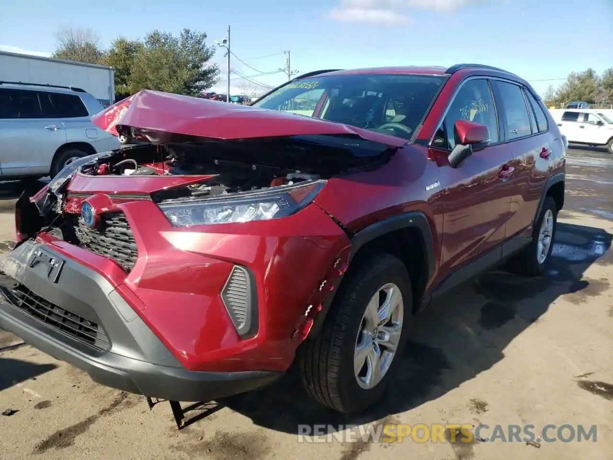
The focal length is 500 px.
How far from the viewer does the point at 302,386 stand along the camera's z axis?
244 cm

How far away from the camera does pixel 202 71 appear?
35.7 metres

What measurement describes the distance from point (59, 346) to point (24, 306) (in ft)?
1.43

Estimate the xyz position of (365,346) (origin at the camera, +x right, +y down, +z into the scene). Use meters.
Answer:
(0.29, 0.57, 2.46)

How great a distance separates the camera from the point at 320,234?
2.04m

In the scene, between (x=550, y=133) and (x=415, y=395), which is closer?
(x=415, y=395)

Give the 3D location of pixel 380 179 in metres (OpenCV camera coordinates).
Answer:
(0.37, -0.25, 2.45)

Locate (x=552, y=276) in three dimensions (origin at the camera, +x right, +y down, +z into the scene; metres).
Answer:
(2.52, 0.47, 5.10)

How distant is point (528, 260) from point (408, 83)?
237cm

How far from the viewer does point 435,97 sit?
3150mm

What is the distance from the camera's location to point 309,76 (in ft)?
13.6

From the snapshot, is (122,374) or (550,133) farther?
(550,133)

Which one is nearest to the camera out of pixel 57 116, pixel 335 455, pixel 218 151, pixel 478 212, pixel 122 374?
pixel 122 374

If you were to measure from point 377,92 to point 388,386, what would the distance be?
192 centimetres

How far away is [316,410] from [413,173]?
1369mm

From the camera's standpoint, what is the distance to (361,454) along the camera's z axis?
234 centimetres

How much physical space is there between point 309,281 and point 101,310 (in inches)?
32.4

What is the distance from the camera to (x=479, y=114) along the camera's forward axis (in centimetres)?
358

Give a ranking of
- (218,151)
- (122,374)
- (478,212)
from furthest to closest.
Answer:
(478,212) → (218,151) → (122,374)

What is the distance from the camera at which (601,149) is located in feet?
78.1

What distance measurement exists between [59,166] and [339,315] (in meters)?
8.11

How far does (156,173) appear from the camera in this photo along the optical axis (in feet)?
8.98

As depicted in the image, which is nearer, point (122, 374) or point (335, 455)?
point (122, 374)
